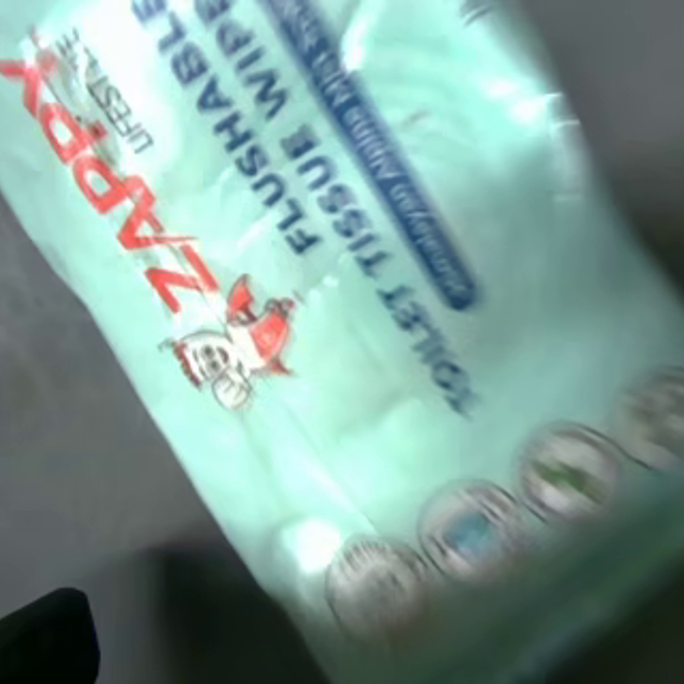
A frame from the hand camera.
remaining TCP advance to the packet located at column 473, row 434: 11 mm.
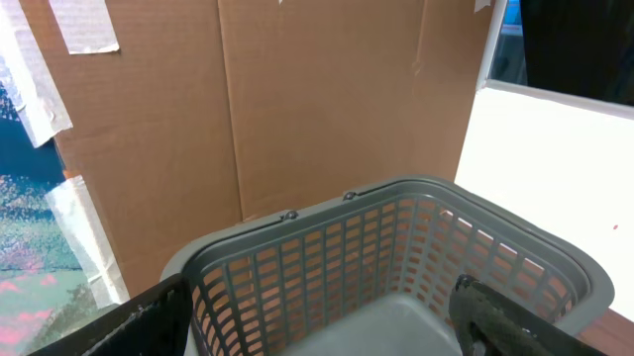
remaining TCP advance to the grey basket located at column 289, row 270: 268 mm.
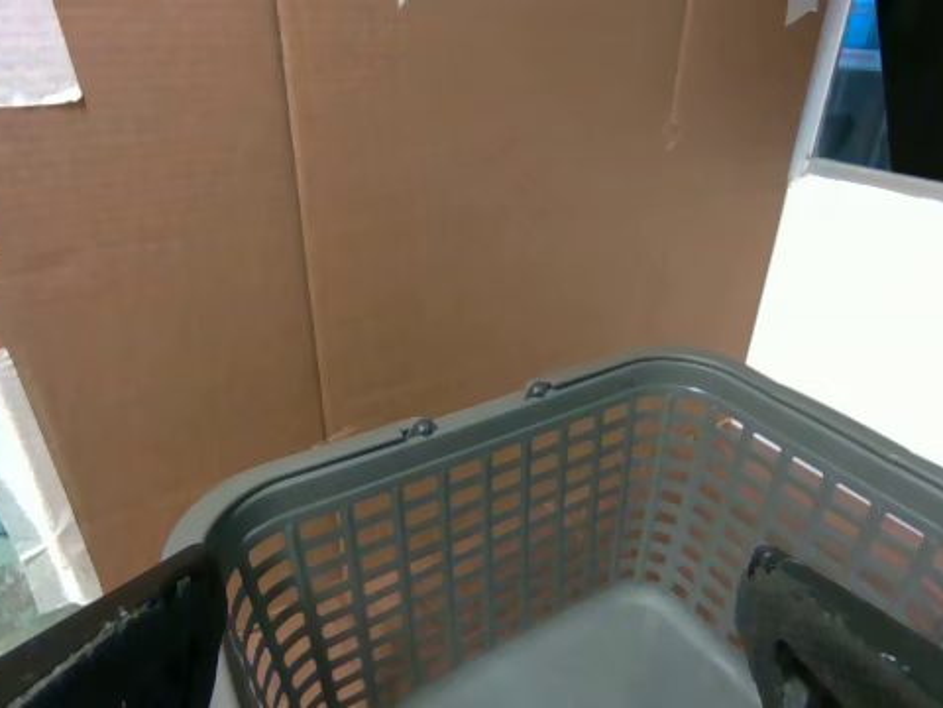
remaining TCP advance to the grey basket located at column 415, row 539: 273 mm.
